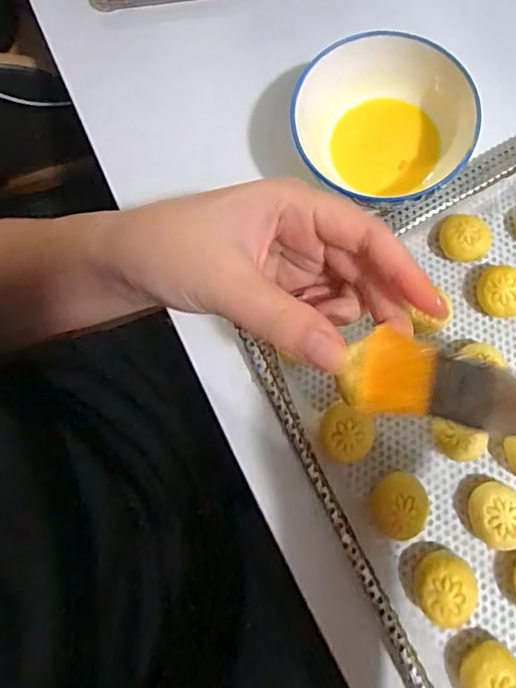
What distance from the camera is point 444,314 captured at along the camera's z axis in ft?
0.604

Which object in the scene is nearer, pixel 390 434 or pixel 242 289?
pixel 242 289

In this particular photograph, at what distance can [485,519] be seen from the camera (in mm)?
269

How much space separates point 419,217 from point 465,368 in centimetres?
16.7

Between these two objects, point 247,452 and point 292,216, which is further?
point 247,452

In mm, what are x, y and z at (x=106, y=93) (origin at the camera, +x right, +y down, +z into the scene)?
(-154, -264, 516)

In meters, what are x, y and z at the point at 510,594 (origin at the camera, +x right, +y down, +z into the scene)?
(0.137, 0.128, 0.281)

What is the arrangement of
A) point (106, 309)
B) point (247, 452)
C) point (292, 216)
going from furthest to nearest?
point (247, 452) > point (106, 309) > point (292, 216)

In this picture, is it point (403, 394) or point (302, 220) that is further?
point (302, 220)

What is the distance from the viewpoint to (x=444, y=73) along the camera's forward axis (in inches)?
10.61

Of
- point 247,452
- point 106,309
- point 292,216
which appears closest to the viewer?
point 292,216

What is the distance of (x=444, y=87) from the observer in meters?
0.277

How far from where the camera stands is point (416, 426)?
0.299 meters

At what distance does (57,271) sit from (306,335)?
0.474ft

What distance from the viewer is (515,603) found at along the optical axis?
280mm

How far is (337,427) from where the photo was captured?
0.953 ft

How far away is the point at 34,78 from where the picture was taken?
1.758 feet

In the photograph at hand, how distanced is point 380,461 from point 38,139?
0.504 m

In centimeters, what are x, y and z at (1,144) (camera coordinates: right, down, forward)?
(-26.7, -22.3, 57.1)

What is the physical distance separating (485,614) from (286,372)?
16.3 cm

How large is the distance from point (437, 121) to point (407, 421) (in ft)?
0.640

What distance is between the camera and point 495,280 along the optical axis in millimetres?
273

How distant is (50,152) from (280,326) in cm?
50.7
